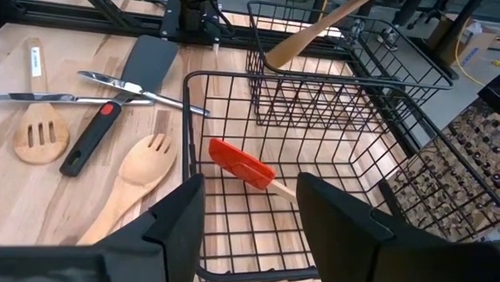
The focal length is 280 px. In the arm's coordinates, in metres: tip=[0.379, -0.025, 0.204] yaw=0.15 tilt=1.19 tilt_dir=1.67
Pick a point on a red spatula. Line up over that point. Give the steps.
Red spatula: at (242, 167)
Spot straight below the gripper: (227, 271)
Error right in the image: about 0.025 m
Error up in the image: about 0.147 m
Image right, in the arm's axes = (cos(yaw), sin(yaw)) = (cos(0.15), sin(0.15)) = (0.989, 0.149)
Image up, in the arm's axes = (-sin(yaw), cos(yaw)) = (-0.149, 0.989)
Move = error right * image right + error up * image up = 0.025 * (0.989, 0.149) + 0.147 * (-0.149, 0.989) = (0.003, 0.149) m
New position = tip + move = (0.379, -0.025) + (0.003, 0.149) = (0.382, 0.124) m
Length of the move = sqrt(0.003^2 + 0.149^2) = 0.149 m
Lined up already (within 0.02 m)? 0.149 >= 0.02, so no
